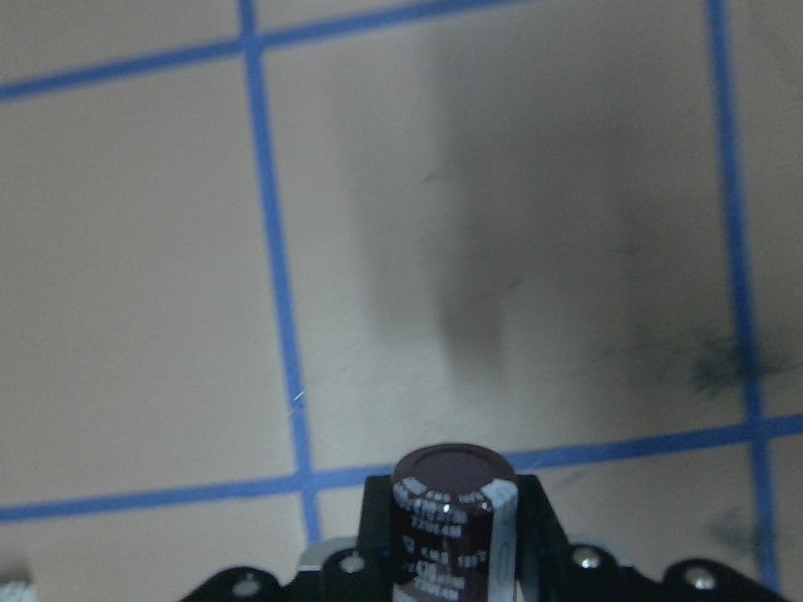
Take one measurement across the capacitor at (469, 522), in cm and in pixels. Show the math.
Actual span ≈ 2.9 cm
Edges: (392, 522), (515, 522)
Span in the image = 515 - 392 = 123 px
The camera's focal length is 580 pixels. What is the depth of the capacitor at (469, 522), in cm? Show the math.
Depth = focal length · actual span / span in the image = 580 · 2.9 / 123 = 13.7 cm
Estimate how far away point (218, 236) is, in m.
0.328
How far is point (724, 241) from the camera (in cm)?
30.1
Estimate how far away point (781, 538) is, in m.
0.303
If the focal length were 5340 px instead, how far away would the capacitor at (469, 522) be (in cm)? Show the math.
Depth = focal length · actual span / span in the image = 5340 · 2.9 / 123 = 125.9 cm
